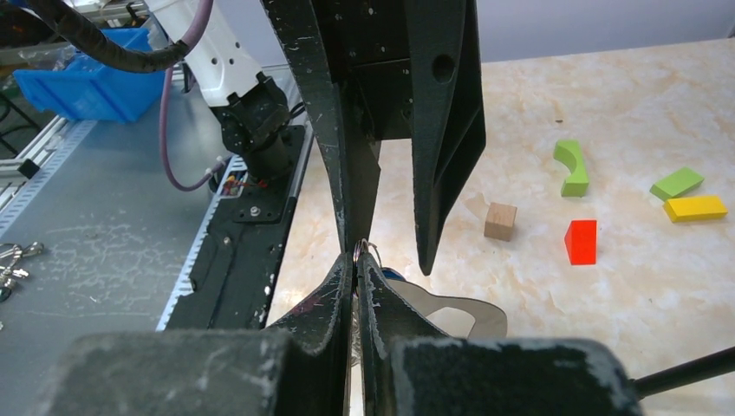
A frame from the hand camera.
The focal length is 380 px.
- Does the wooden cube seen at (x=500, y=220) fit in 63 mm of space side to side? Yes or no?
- Yes.
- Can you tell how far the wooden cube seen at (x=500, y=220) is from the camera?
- Approximately 419 mm.
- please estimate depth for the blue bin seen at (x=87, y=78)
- Approximately 643 mm.
